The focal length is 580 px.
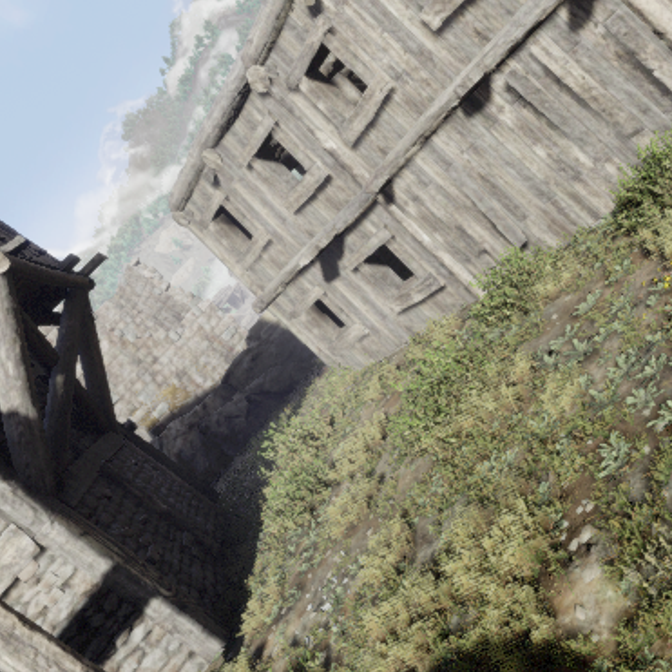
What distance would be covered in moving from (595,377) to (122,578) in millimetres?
6602

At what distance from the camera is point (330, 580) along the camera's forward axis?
7.07 metres

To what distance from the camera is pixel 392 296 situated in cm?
1087

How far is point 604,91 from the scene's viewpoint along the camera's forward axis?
6643 millimetres

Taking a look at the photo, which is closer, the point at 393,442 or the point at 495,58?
the point at 495,58

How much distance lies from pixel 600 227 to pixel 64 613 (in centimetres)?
877

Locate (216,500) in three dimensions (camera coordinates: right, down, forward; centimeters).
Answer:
(-290, 397, 1482)

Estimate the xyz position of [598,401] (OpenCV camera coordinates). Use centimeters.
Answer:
(235, 56, 514)

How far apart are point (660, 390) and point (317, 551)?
511 cm

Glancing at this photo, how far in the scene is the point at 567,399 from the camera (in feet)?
18.0

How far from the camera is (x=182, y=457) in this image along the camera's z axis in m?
18.6

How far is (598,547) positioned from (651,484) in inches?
22.8

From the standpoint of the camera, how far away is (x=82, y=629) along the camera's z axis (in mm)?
8184

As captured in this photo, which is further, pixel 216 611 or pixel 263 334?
pixel 263 334

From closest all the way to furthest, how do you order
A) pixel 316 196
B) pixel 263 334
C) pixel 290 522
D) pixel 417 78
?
pixel 417 78, pixel 290 522, pixel 316 196, pixel 263 334

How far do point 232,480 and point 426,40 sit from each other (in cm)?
1201

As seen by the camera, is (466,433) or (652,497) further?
(466,433)

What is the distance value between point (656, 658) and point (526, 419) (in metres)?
2.82

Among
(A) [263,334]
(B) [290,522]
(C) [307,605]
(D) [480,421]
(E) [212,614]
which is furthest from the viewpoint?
(A) [263,334]

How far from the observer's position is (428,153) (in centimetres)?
843

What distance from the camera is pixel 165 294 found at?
27.3 m

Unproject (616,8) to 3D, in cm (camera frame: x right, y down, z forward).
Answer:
(314, -367, 603)

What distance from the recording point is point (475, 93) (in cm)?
746
